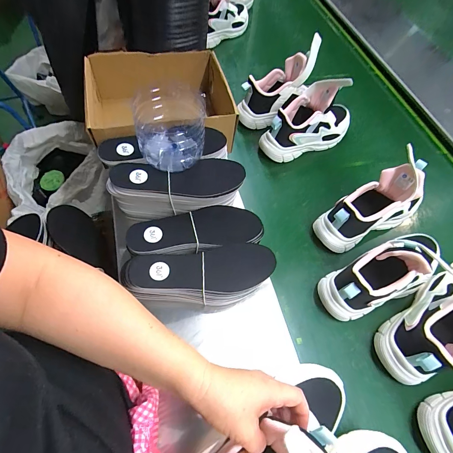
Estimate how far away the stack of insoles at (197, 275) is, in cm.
43.4
